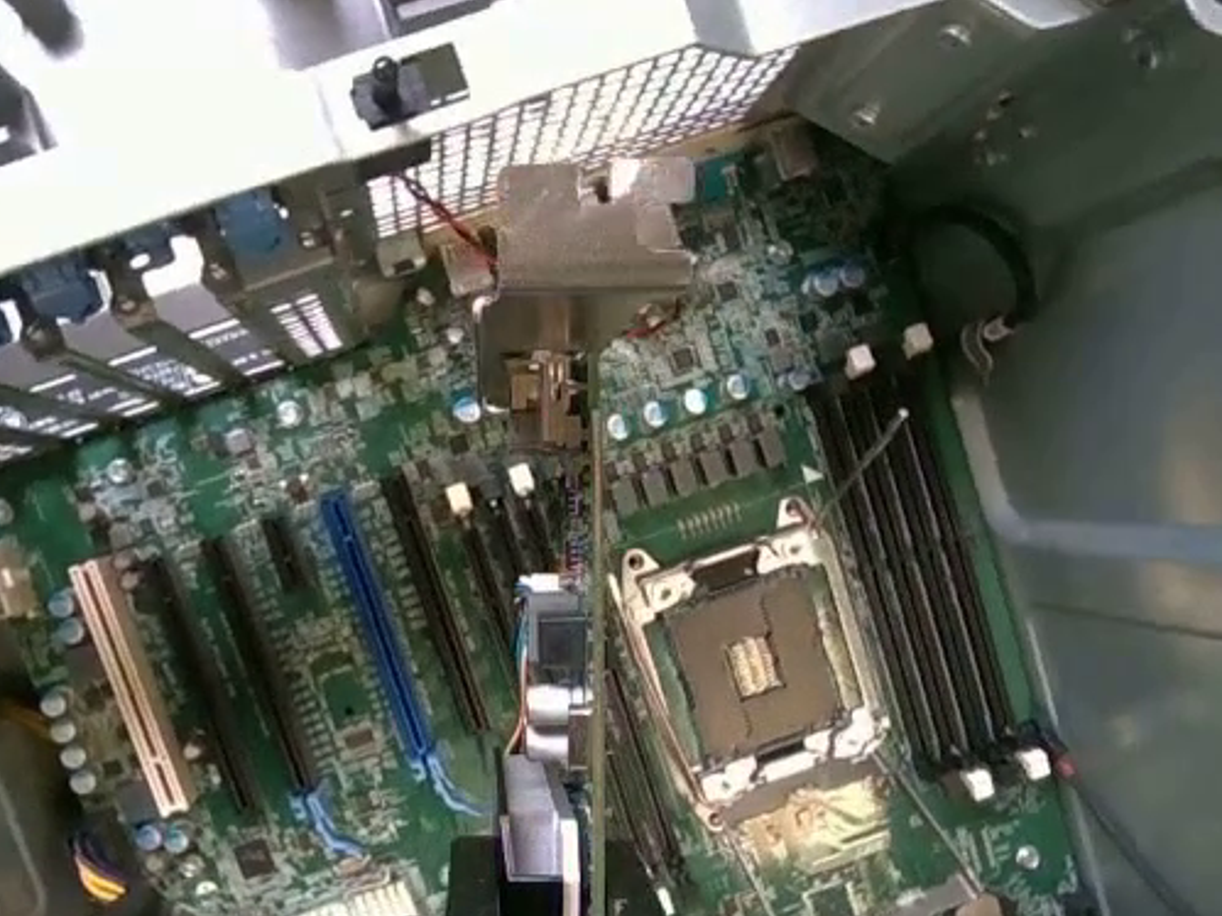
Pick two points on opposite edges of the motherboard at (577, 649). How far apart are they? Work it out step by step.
True size: about 31.4 cm
Opposite edges: (75, 799), (977, 531)
Size in the image = sqrt((977 - 75)^2 + (799 - 531)^2) = 941 px
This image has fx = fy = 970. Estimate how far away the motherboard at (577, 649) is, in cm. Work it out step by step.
Distance from the camera = focal length * true size / size in the image = 970 * 31.4 / 941 = 32.4 cm
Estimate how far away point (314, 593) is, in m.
0.317
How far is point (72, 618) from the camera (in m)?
0.308
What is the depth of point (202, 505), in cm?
31.4
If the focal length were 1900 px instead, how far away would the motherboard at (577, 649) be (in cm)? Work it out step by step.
Distance from the camera = focal length * true size / size in the image = 1900 * 31.4 / 941 = 63.4 cm
